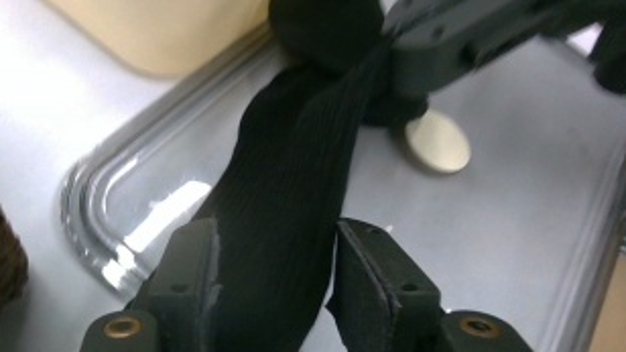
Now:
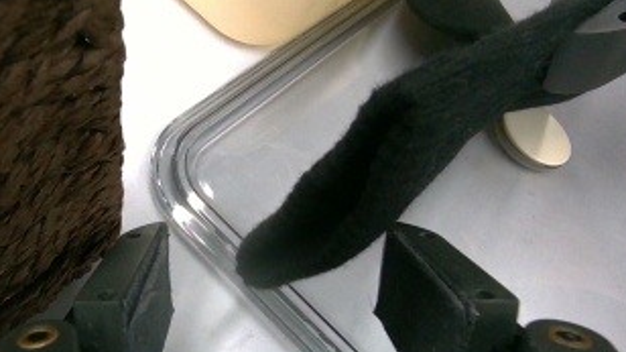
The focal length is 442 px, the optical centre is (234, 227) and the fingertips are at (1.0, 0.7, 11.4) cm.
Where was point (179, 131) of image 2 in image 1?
[88, 167]
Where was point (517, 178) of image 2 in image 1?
[422, 185]
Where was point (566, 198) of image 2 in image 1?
[469, 199]
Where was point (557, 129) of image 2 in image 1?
[454, 135]
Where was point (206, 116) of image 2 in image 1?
[114, 152]
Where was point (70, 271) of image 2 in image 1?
out of view
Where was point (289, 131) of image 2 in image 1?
[198, 164]
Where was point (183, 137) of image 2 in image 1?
[93, 172]
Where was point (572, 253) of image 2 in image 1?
[474, 251]
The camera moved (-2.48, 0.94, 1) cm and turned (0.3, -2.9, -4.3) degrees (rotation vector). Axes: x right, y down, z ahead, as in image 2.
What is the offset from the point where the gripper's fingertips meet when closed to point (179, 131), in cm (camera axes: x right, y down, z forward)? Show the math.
Match in image 1: (88, 167)
Lens distortion: small
Corrected for the turn = (88, 167) rotated by (-0.3, 2.9, 4.3) degrees = (117, 160)
Parallax in x = 117 - 179 = -62 px
Pixels from centre = 117 - 234 = -117 px
Depth = (focal length * move right - pixels from centre * move ahead) / parallax = (442 * (-2.48) - (-117) * 1) / (-62) = (-1096.16 - (-117)) / (-62) = -979.16 / (-62) = 15.8 cm
Right of the camera = (x - centre x) * depth / focal length = (179 - 234) * 15.8 / 442 = -2.0 cm
Down from the camera = (y - centre y) * depth / focal length = (131 - 227) * 15.8 / 442 = -3.4 cm
Offset = (right, down, depth) - fingertips = (-2.0, -3.4, 15.8) - (1.0, 0.7, 11.4) = (-3.0, -4.1, 4.4) cm
Between the fingers? no
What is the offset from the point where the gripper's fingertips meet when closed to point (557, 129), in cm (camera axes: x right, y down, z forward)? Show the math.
Match in image 1: (454, 135)
Lens distortion: small
Corrected for the turn = (454, 135) rotated by (-0.3, 2.9, 4.3) degrees = (489, 153)
Parallax in x = 489 - 557 = -68 px
Pixels from centre = 489 - 234 = 255 px
Depth = (focal length * move right - pixels from centre * move ahead) / parallax = (442 * (-2.48) - 255 * 1) / (-68) = (-1096.16 - 255) / (-68) = -1351.16 / (-68) = 19.9 cm
Right of the camera: about 14.7 cm
Down from the camera: about -4.5 cm
Offset = (right, down, depth) - fingertips = (14.7, -4.5, 19.9) - (1.0, 0.7, 11.4) = (13.7, -5.2, 8.5) cm
Between the fingers? no
